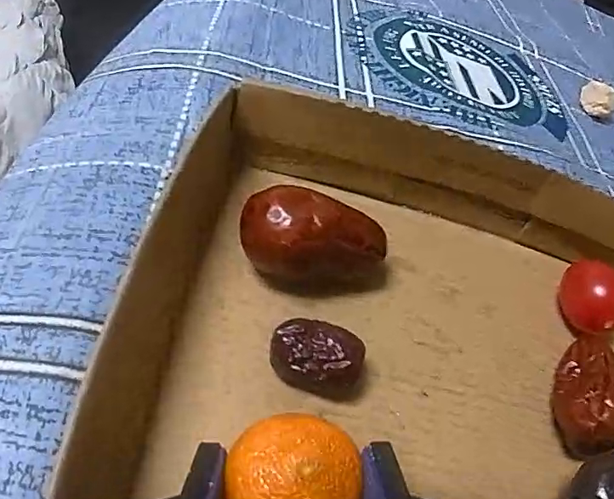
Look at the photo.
<question>Tell me whether the surface at (319,87) is closer to the camera than the surface at (379,53). Write 1 for yes and 0 for no.</question>
<answer>1</answer>
<question>i need the depth for the surface at (176,365)
Use meters. Number only.</question>
<answer>0.141</answer>
<question>Camera-to-surface at (429,101) range? Use meters. Number only.</question>
<answer>0.266</answer>
<question>What's the range from the camera to the surface at (407,318)? Use meters. Number only.</question>
<answer>0.169</answer>
